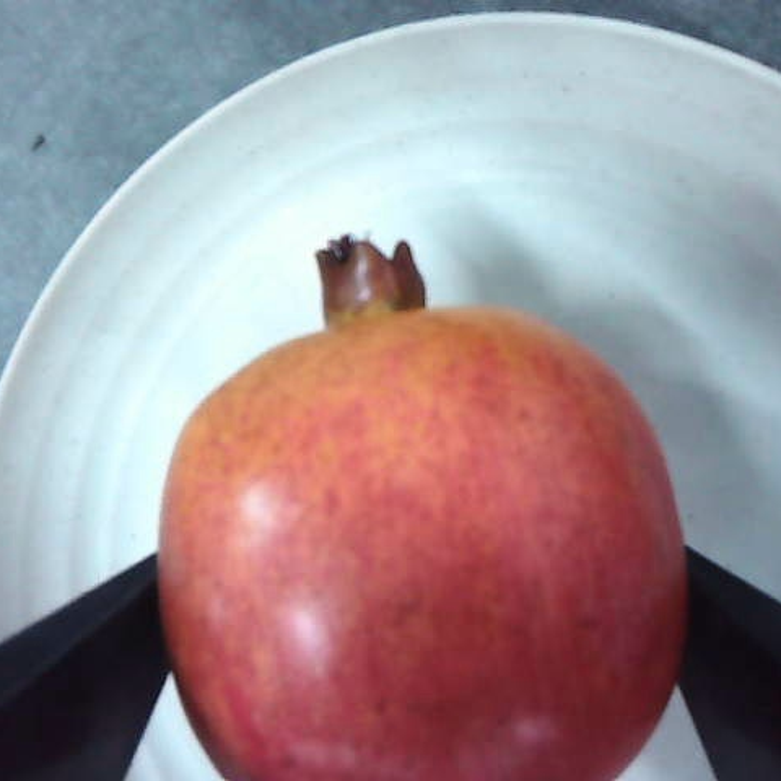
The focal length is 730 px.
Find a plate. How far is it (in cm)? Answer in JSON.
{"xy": [619, 179], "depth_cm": 14.0}
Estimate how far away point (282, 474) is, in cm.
8.2
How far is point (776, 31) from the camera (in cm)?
14.5
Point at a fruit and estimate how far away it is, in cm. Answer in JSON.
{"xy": [423, 560], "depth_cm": 7.7}
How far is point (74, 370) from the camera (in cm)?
15.5
